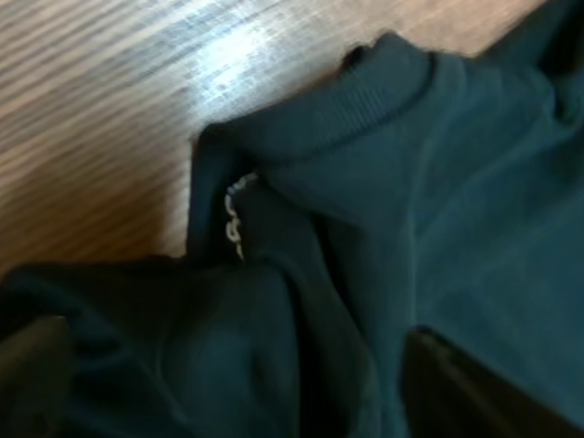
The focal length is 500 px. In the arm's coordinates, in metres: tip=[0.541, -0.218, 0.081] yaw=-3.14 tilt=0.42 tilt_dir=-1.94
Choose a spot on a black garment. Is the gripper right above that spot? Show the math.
Black garment: at (482, 202)
Where the gripper would land: (199, 254)
Offset right in the picture ≈ 0.102 m
Offset up in the picture ≈ 0.018 m
Picture right, in the arm's axes = (cos(yaw), sin(yaw)) = (cos(-3.14), sin(-3.14)) = (-1.000, -0.002)
Picture up, in the arm's axes = (-sin(yaw), cos(yaw)) = (0.002, -1.000)
Move = offset right × picture right + offset up × picture up = 0.102 × (-1.000, -0.002) + 0.018 × (0.002, -1.000) = (-0.102, -0.018) m
New position = tip + move = (0.541, -0.218) + (-0.102, -0.018) = (0.439, -0.236) m
Length of the move = √((-0.102)² + (-0.018)²) = 0.104 m
Lined up (within 0.02 m)? 0.104 ≥ 0.02, so no
